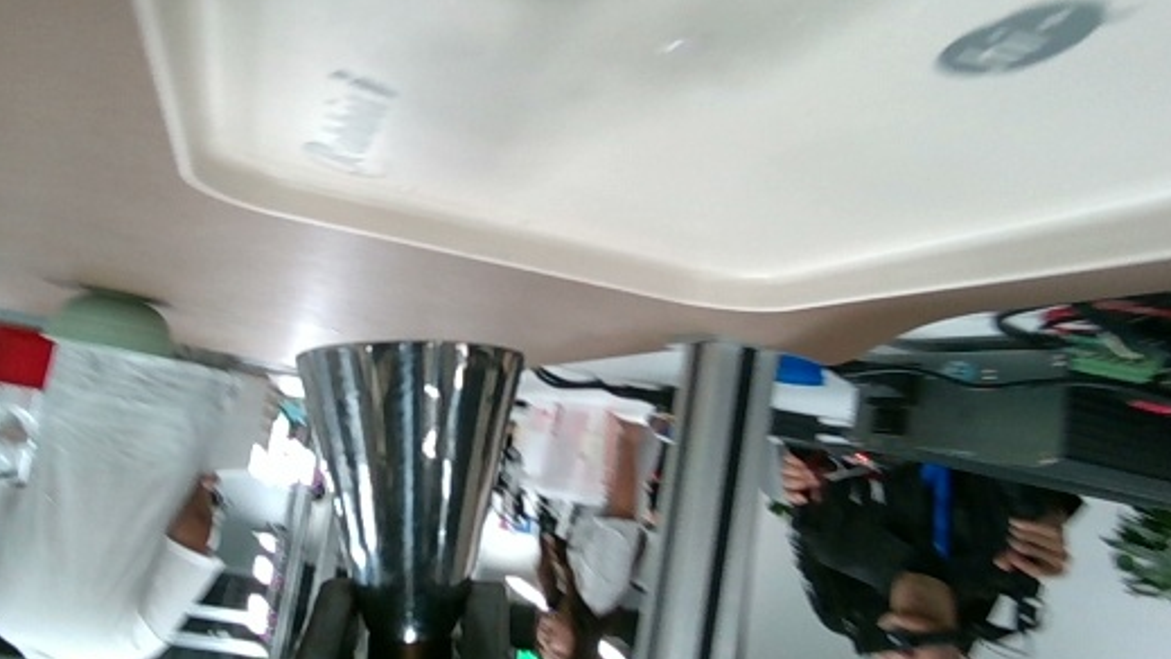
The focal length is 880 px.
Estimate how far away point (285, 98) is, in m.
0.227
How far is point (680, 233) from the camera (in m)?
0.293
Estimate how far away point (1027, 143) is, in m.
0.179
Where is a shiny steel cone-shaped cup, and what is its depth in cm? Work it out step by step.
Location: (409, 414)
Endpoints: (410, 341), (410, 642)
Size in the image = 642 − 341 = 301 px
Actual size ≈ 4.7 cm
Depth = focal length × actual size ÷ size in the image = 880 × 4.7 ÷ 301 = 13.7 cm
